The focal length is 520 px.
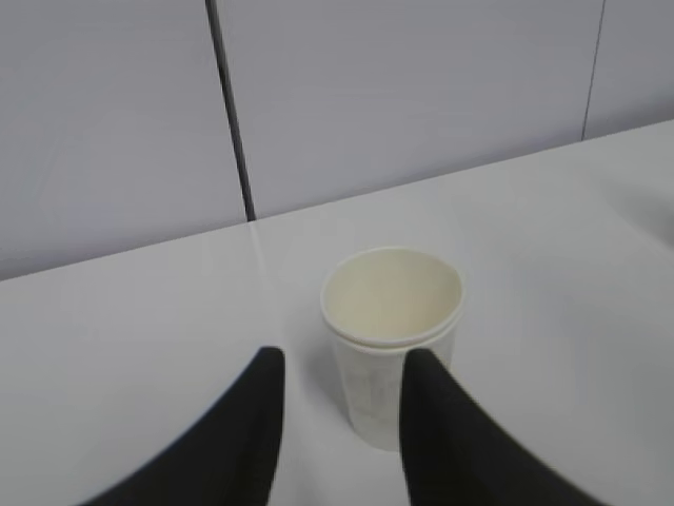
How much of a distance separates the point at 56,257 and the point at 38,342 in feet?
0.374

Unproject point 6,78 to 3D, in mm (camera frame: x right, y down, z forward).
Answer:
(-238, -113, 376)

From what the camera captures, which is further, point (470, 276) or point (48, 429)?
point (470, 276)

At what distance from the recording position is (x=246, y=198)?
19.29 inches

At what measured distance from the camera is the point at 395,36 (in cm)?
45.7

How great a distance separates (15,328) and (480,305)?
1.080ft

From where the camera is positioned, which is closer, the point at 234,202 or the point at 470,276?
the point at 470,276

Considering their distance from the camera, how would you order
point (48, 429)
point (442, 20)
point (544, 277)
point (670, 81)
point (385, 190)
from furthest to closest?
point (670, 81)
point (385, 190)
point (442, 20)
point (544, 277)
point (48, 429)

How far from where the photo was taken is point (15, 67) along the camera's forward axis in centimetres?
37.4

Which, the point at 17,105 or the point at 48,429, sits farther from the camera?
the point at 17,105

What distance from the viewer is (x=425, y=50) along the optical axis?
0.474 meters

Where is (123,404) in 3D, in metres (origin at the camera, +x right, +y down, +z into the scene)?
(-0.125, 0.098, 0.305)

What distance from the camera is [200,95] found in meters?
0.423

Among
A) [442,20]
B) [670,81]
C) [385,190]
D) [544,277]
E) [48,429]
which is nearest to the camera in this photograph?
[48,429]

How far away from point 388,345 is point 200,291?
217mm

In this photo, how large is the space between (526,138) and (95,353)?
18.41 inches

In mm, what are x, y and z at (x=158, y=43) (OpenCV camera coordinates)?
(-135, -145, 396)

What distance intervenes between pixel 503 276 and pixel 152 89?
30.7 centimetres

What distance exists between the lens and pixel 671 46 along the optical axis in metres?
0.579

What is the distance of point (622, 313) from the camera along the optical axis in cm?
34.2

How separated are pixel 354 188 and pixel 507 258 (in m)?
0.175

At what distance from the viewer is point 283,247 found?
44.3 centimetres

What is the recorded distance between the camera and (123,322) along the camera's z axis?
0.371 metres
